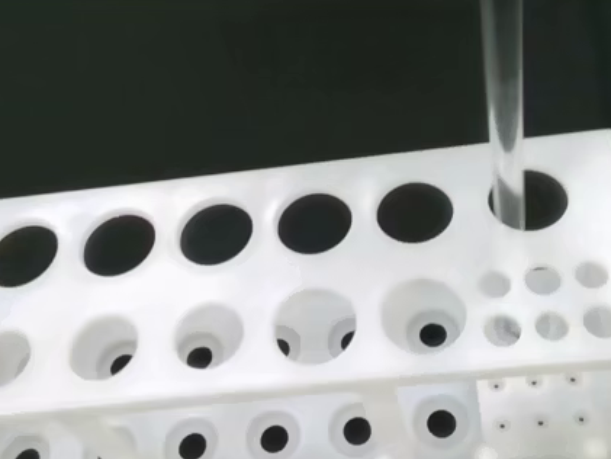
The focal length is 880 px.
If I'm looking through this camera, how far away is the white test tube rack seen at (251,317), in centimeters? 24 centimeters.
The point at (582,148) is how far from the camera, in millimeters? 251 millimeters.
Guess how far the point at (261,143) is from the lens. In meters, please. 0.38 meters.
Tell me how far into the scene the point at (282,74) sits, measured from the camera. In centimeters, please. 40 centimeters.
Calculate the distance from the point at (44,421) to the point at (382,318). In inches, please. 4 inches.
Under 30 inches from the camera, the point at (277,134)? Yes.
